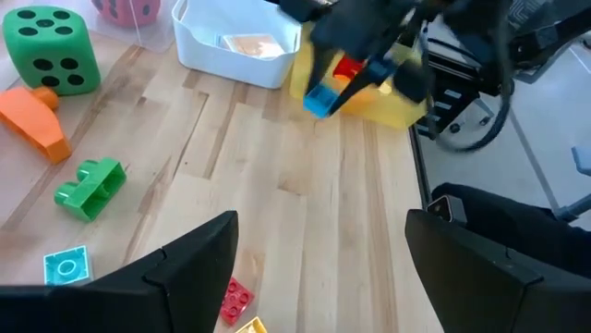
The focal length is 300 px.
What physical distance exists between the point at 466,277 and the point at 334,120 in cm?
46.2

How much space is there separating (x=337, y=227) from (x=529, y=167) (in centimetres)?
237.7

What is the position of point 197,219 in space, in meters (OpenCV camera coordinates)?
(-0.119, 0.059, 0.352)

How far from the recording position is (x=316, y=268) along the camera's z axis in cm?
36.0

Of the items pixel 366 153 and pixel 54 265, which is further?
pixel 366 153

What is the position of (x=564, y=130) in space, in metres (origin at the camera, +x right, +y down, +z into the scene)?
(2.330, -0.335, 2.584)

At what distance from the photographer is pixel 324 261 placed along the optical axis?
1.208 feet

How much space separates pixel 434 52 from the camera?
0.74 meters

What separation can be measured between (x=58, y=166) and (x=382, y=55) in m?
0.38

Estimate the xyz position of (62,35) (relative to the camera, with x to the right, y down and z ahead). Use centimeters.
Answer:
(-27.6, -15.6, 34.6)

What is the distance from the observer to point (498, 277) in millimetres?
64

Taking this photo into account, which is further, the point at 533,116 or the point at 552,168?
the point at 533,116

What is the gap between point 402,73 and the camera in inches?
12.05

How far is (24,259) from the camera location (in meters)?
0.28

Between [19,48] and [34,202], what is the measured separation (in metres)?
0.17

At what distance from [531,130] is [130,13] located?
9.673 feet

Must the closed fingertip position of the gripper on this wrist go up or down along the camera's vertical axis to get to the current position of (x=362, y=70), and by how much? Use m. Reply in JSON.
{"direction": "up", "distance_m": 0.125}

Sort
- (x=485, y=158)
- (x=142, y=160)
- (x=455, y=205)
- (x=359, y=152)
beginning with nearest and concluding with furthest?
(x=142, y=160) < (x=455, y=205) < (x=359, y=152) < (x=485, y=158)

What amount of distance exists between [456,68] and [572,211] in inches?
25.14

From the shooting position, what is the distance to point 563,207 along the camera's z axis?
3.190ft

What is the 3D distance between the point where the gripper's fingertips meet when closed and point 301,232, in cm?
27.9

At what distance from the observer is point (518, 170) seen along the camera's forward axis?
2077 millimetres

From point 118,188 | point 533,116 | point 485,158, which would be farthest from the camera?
point 533,116

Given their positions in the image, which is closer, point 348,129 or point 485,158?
point 348,129

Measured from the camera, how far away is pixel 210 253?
8.0cm

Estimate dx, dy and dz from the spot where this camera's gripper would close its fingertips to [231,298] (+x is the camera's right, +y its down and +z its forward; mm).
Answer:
(-77, 110, 188)

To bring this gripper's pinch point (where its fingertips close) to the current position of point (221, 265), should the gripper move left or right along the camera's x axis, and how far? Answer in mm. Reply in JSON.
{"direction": "left", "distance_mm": 33}
